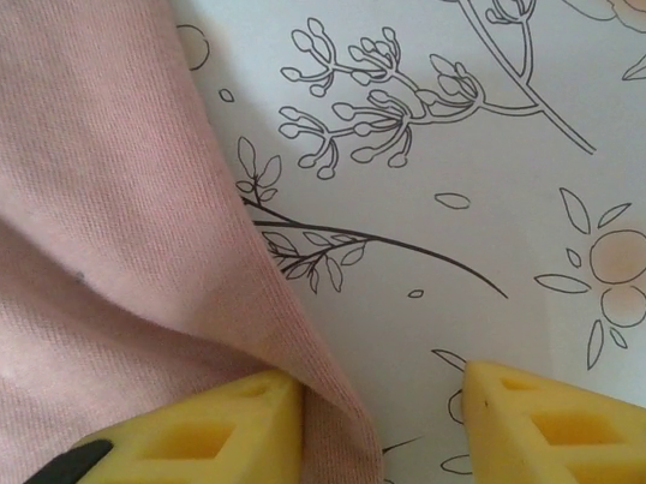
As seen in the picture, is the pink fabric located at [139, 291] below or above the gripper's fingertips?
above
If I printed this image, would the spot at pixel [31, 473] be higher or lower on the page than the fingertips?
lower
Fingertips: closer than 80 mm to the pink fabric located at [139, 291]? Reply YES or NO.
YES
